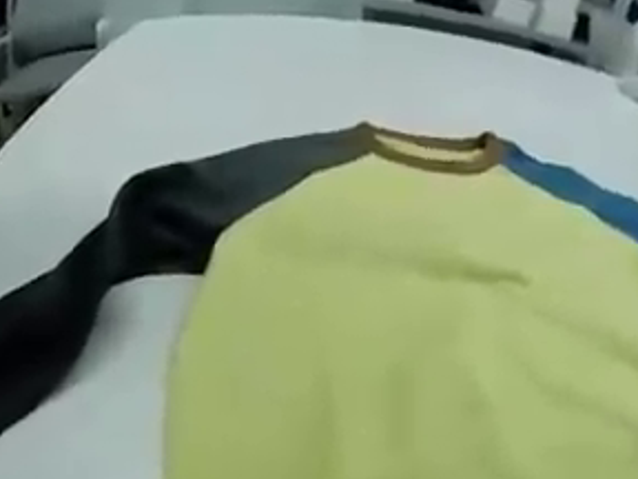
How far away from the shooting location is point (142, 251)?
0.848ft

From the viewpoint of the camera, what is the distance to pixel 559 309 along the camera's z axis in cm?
24.3

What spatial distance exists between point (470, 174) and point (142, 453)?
318 mm

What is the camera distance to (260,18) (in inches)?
37.16

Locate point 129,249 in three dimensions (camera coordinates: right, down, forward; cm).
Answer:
(-10.8, 0.2, 25.2)

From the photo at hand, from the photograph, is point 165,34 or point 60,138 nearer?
point 60,138

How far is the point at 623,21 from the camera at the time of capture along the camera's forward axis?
1.458 metres

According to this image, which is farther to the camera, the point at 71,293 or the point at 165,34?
the point at 165,34

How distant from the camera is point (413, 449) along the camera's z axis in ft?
0.566

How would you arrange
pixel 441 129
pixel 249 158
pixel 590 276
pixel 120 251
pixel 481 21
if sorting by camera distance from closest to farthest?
pixel 120 251 < pixel 590 276 < pixel 249 158 < pixel 441 129 < pixel 481 21

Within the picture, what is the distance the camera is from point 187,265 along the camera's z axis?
260 mm

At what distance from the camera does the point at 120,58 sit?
637mm

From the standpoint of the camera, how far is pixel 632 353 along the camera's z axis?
0.216 metres

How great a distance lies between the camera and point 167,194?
28.4 cm

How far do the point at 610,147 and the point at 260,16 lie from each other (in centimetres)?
77.6

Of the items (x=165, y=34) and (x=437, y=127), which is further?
(x=165, y=34)

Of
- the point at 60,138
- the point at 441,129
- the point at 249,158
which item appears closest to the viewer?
the point at 249,158

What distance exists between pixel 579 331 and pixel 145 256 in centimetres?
25.1

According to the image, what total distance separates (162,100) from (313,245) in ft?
1.002

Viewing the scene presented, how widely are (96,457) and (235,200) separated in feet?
0.604

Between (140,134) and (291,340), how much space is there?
0.281m

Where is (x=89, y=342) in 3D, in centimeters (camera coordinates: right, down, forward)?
(-11.7, 4.5, 21.0)

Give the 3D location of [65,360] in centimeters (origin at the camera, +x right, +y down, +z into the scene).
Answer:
(-12.4, 5.0, 19.6)
